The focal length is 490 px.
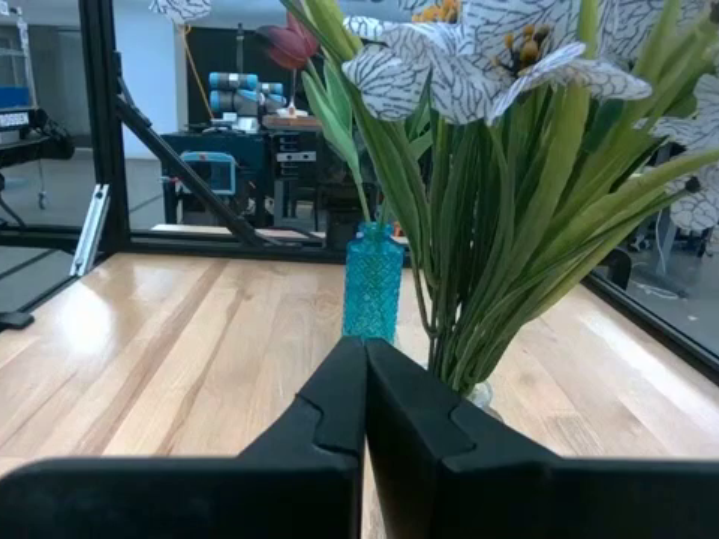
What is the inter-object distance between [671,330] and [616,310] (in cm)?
9.0

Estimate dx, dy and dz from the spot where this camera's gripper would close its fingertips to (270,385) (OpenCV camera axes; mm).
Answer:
(-81, 85, 317)

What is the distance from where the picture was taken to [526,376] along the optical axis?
1.575ft

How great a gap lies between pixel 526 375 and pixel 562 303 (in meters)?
0.225

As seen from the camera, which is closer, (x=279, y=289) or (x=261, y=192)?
(x=279, y=289)

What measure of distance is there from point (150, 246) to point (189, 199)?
2.128 metres

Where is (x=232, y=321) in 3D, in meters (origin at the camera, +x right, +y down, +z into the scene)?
(-0.145, 0.059, 0.540)

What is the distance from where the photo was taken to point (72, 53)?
4264 mm

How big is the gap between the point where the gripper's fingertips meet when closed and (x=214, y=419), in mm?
303

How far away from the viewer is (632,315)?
632 mm

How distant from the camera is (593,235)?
129 millimetres

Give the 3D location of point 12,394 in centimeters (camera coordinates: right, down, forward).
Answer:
(-28.9, 10.4, 37.5)

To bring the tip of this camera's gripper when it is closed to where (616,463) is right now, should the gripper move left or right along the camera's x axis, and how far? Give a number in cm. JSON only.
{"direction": "right", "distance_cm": 1.8}

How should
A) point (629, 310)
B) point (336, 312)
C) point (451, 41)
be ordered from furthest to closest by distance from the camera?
point (629, 310) > point (336, 312) > point (451, 41)

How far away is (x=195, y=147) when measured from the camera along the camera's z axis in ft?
8.561

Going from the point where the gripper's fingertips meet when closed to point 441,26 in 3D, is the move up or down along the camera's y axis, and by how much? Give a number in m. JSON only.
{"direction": "up", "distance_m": 0.062}

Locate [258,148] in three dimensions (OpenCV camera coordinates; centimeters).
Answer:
(-56.4, -66.6, 263.5)

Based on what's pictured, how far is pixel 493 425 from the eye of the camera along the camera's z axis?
6.9cm

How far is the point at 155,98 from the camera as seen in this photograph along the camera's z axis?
4668mm

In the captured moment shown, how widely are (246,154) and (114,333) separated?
2.298 m

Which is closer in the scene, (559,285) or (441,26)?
(441,26)

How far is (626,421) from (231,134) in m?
2.561

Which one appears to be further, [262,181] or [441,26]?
[262,181]

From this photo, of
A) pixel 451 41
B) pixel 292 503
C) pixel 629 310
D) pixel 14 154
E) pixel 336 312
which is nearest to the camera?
pixel 292 503

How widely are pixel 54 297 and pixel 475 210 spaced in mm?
586

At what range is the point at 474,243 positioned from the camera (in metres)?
0.150

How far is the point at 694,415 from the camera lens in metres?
0.439
